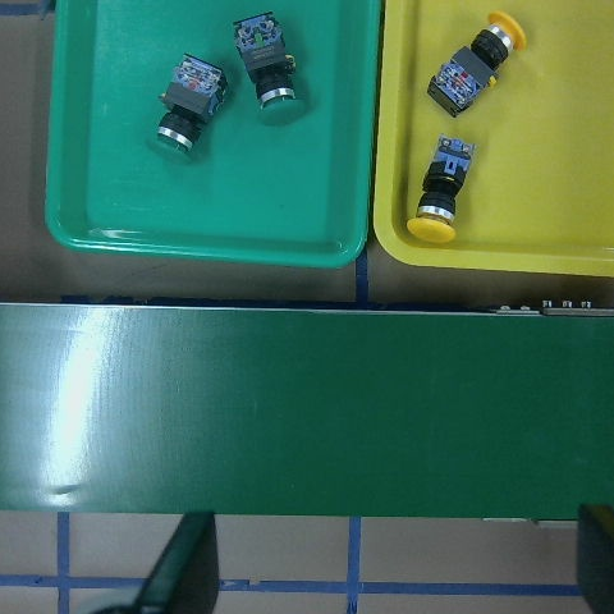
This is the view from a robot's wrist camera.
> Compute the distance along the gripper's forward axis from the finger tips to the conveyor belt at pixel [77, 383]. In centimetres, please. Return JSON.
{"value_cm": 26.8}
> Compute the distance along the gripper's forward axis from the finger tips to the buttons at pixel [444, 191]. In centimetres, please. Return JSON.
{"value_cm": 30.9}
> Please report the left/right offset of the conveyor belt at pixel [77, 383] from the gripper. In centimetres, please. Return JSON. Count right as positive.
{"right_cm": -20.9}
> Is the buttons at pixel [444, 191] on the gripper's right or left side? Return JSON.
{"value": "right"}
